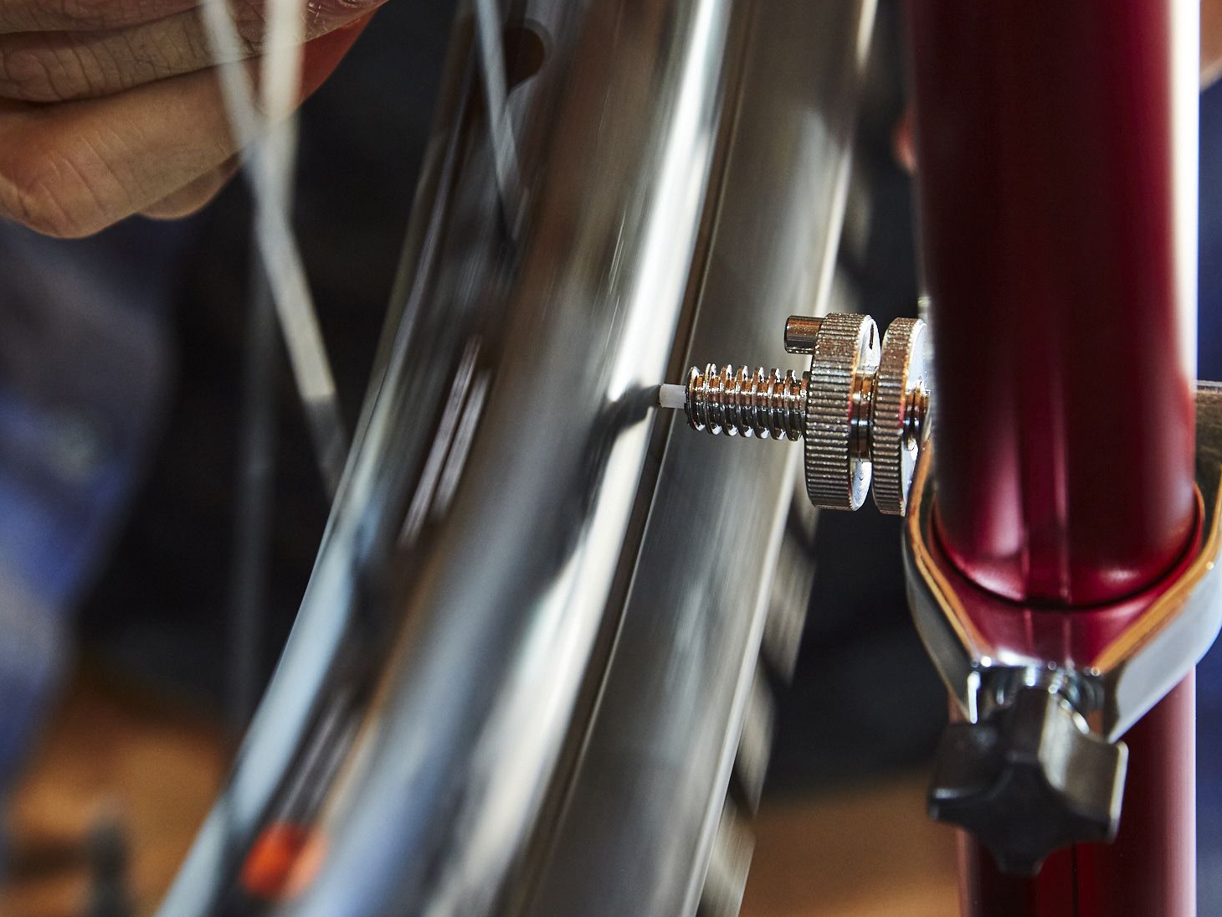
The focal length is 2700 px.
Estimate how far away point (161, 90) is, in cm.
36.6
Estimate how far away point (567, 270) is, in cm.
37.2
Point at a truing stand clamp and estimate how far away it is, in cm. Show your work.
Location: (977, 638)
Opposite edges: (786, 321), (1122, 799)
Apparent size = √((1122 - 786)² + (799 - 321)²) = 584 px
Actual size ≈ 7.6 cm
Distance from the camera = focal length · actual size / apparent size = 2700 · 7.6 / 584 = 35.1 cm
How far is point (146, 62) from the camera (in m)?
0.357
